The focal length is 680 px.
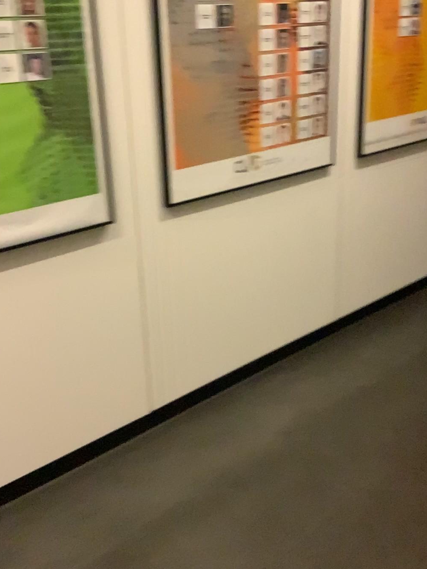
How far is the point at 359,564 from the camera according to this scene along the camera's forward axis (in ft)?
6.36

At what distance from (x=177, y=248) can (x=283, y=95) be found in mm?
737

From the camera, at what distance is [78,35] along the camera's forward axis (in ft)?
6.40

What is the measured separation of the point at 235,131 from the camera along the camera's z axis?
2.48 metres

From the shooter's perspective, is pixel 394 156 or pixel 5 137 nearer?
pixel 5 137

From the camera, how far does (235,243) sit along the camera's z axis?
2668mm

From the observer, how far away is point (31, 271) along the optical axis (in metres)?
2.07

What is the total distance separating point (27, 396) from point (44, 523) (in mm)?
387

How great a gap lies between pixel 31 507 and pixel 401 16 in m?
2.51

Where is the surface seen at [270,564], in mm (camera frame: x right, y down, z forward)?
(158, 780, 1952)

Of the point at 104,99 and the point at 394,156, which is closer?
the point at 104,99

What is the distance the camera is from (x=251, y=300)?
282 cm

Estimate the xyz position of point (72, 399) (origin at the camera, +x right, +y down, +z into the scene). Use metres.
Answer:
(-0.47, 0.38, 2.31)

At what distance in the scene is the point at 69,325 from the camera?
2216 mm

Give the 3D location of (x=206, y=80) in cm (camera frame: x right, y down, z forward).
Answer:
(-2, -71, 232)

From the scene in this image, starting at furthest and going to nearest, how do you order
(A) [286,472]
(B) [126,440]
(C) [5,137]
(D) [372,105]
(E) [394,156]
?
(E) [394,156], (D) [372,105], (B) [126,440], (A) [286,472], (C) [5,137]

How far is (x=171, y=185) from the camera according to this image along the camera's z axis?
2.36m

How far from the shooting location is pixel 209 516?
2143mm

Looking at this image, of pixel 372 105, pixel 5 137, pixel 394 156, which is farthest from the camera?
pixel 394 156

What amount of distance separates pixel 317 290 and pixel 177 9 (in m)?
1.46

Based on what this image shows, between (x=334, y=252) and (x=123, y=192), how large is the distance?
4.11ft

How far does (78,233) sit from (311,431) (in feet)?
3.70
